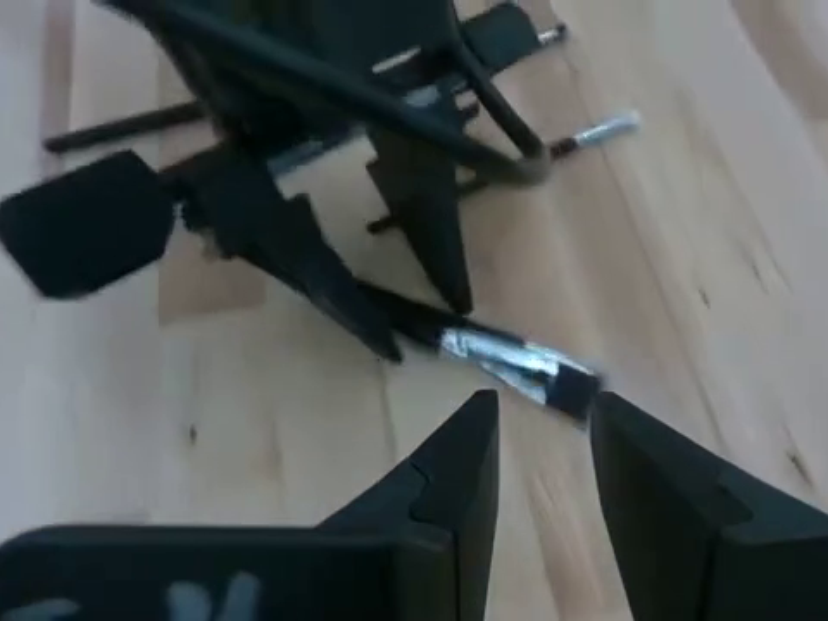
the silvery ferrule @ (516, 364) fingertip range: 112 millimeters
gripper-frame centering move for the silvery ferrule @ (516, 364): 1 millimeter left, 41 millimeters down
